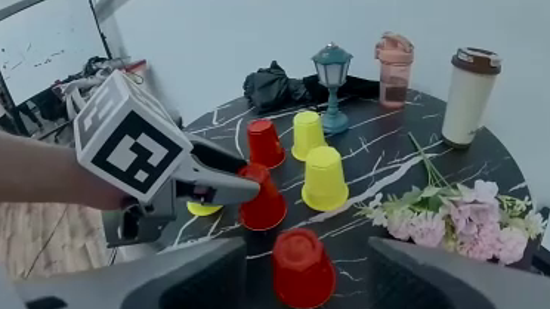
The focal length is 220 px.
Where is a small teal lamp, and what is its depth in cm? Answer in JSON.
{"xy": [330, 61], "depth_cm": 41.0}
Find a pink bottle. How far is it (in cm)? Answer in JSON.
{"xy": [396, 53], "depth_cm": 49.4}
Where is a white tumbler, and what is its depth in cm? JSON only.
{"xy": [475, 71], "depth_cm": 31.4}
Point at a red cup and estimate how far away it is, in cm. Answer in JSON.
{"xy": [303, 274], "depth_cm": 18.6}
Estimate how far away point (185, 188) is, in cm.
20.0
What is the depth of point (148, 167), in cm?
15.4
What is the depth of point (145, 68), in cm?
186.0
